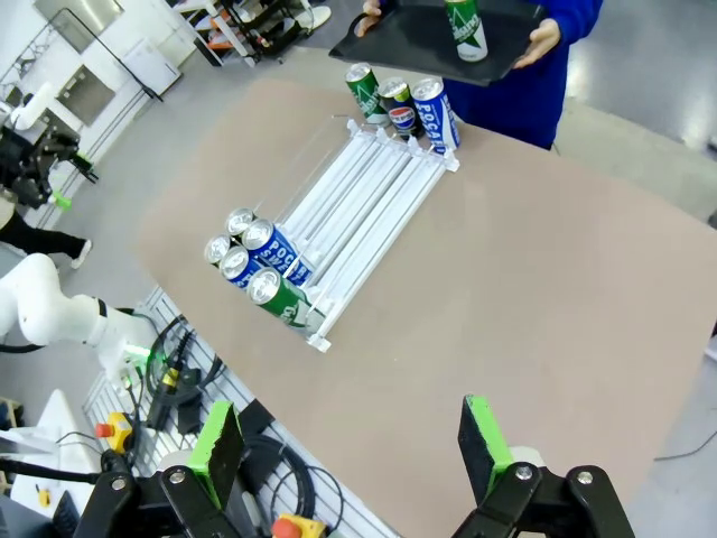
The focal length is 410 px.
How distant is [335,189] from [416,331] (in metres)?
0.308

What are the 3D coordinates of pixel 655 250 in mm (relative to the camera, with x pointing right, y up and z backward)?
(418, 40, -468)

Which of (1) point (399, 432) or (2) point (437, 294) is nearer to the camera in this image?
(1) point (399, 432)

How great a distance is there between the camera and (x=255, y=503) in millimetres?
666

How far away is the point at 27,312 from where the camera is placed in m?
0.615

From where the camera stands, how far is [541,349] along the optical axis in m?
0.486

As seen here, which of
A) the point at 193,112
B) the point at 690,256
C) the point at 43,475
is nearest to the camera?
the point at 690,256

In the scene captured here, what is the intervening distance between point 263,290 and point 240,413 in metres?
0.396

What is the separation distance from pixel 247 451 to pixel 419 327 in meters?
0.443

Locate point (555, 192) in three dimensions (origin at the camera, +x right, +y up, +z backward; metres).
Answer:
(0.298, 0.132, -0.563)

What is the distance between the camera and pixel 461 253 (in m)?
0.586

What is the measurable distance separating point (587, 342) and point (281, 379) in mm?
448

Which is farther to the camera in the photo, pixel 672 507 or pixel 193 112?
pixel 193 112

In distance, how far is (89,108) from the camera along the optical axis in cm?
327.2

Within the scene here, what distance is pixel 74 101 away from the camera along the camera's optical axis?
3.115 m

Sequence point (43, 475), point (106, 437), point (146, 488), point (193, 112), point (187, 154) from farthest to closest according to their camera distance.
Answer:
point (193, 112) > point (187, 154) > point (106, 437) > point (43, 475) > point (146, 488)

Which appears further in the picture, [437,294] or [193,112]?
[193,112]

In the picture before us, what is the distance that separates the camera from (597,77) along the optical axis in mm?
1649

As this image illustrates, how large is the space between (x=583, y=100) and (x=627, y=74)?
358mm

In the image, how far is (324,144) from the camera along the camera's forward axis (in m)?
0.798

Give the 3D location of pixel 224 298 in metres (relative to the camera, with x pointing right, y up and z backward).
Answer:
(-0.251, -0.037, -0.734)

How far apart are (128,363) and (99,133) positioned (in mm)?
3800

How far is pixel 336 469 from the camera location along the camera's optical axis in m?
0.523
